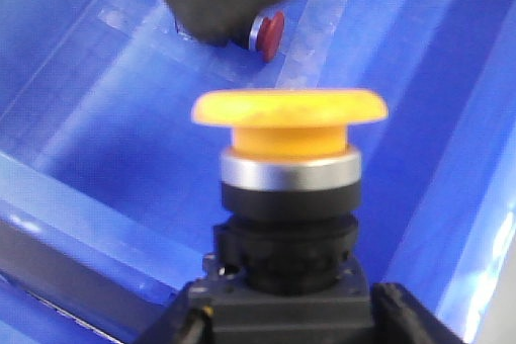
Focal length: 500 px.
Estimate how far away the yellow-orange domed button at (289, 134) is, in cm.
9.3
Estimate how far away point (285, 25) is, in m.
0.416
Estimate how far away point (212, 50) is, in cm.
40.3
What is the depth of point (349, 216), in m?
0.109
